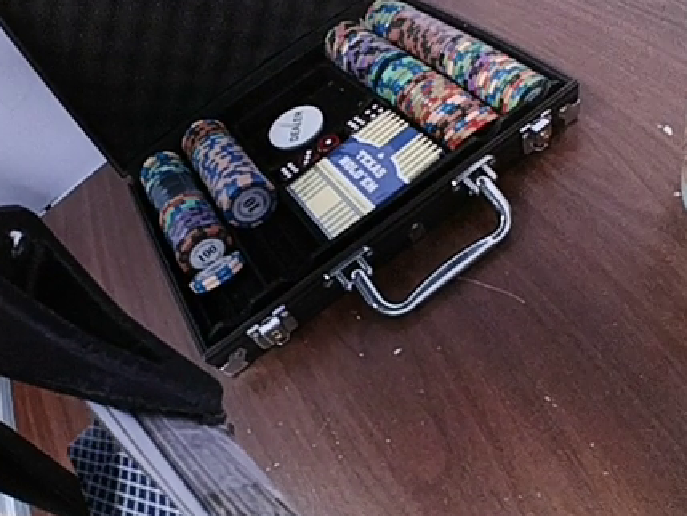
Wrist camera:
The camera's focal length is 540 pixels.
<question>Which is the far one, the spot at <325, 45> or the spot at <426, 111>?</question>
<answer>The spot at <325, 45>.</answer>
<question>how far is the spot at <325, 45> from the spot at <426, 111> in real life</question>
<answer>133 millimetres.</answer>
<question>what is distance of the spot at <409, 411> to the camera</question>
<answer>284 millimetres.</answer>
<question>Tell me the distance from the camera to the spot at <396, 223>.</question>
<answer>318 millimetres.</answer>
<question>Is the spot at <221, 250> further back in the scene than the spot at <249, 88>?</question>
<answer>No.</answer>
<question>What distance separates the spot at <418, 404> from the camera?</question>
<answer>283 millimetres.</answer>
